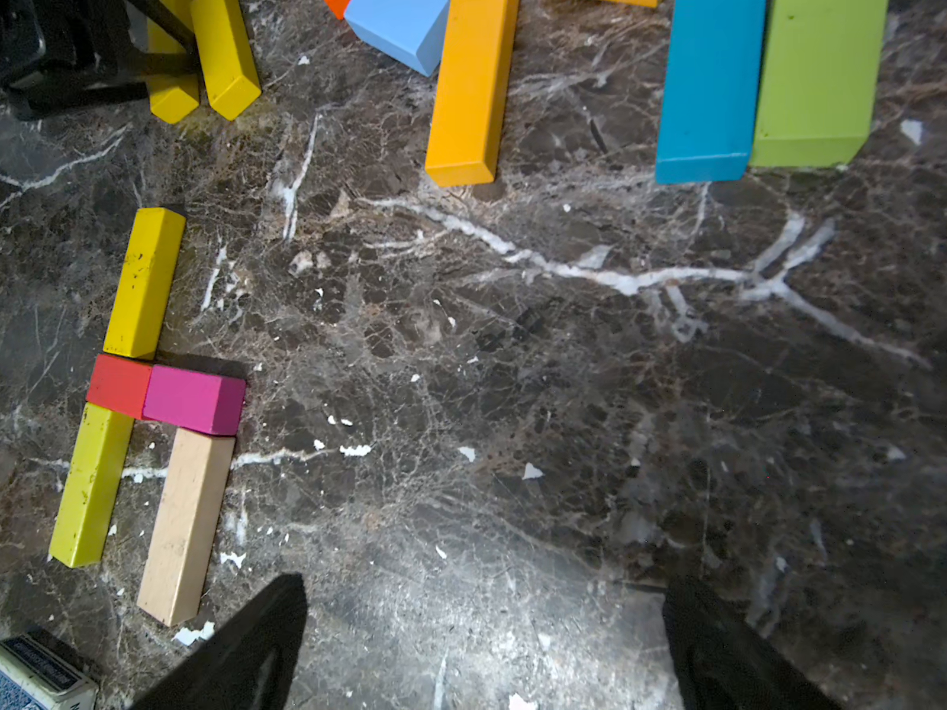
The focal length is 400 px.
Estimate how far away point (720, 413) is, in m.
0.137
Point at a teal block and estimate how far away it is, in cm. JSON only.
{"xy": [708, 92], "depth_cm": 13.9}
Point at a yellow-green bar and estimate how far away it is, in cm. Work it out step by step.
Location: (92, 486)
Edges: (66, 481), (116, 494)
Size in the image = sqrt((116 - 66)^2 + (494 - 481)^2) = 52 px
Physical size ≈ 3.2 cm
Distance from the camera = focal length * physical size / size in the image = 400 * 3.2 / 52 = 24.6 cm
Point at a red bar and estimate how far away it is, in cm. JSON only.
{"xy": [119, 386], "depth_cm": 24.2}
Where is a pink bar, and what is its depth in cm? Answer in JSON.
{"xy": [196, 400], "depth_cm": 21.5}
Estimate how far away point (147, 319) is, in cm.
25.0
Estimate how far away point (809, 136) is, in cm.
12.6
